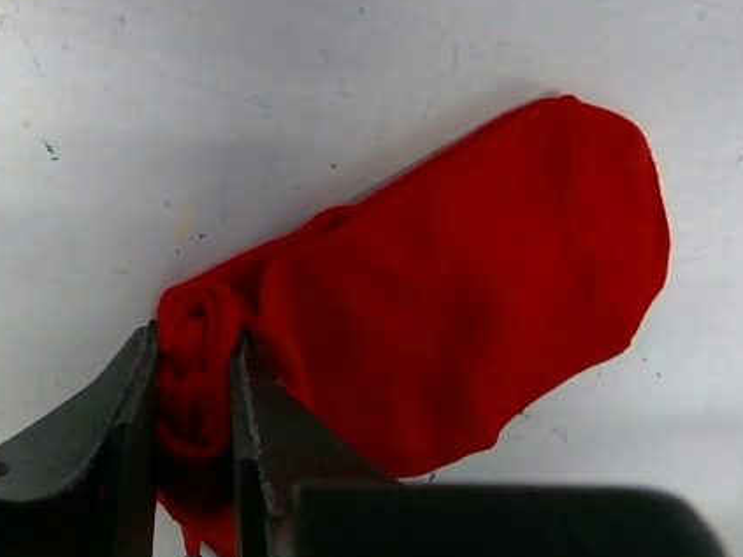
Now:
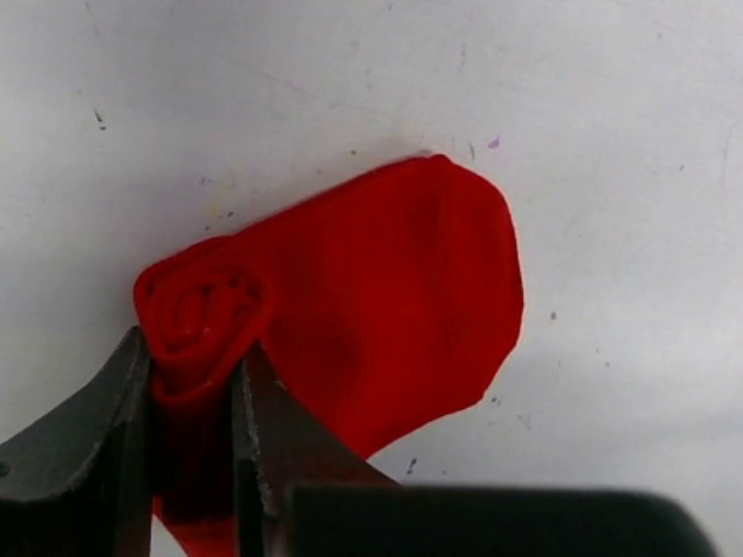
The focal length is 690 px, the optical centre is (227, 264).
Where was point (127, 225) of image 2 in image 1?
[91, 252]
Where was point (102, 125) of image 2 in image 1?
[54, 156]
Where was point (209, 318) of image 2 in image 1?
moved
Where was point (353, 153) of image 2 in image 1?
[333, 167]
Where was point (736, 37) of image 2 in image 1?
out of view
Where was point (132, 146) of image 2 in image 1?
[88, 174]
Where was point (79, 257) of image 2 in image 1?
[46, 285]
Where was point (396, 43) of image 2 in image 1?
[372, 48]
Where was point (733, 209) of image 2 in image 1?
out of view
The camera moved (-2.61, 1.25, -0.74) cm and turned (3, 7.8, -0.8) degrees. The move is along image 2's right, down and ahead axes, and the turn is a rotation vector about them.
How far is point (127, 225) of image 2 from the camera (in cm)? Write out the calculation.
Same point in image 1: (91, 252)
Lens distortion: small
Without the rotation = (91, 252) rotated by (-3, -7.8, 0.8) degrees = (-10, 286)
Disparity in x = -10 - 127 = -137 px
Pixels from centre = -10 - 227 = -237 px
Depth = (focal length × move right - pixels from centre × move ahead) / disparity = (690 × (-2.61) - (-237) × (-0.74)) / (-137) = (-1800.9 - 175.38) / (-137) = -1976.28 / (-137) = 14.4 cm
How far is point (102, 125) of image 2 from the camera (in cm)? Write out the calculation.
Same point in image 1: (54, 156)
Lens distortion: small
Without the rotation = (54, 156) rotated by (-3, -7.8, 0.8) degrees = (-47, 186)
Disparity in x = -47 - 102 = -149 px
Pixels from centre = -47 - 227 = -274 px
Depth = (focal length × move right - pixels from centre × move ahead) / disparity = (690 × (-2.61) - (-274) × (-0.74)) / (-149) = (-1800.9 - 202.76) / (-149) = -2003.66 / (-149) = 13.4 cm
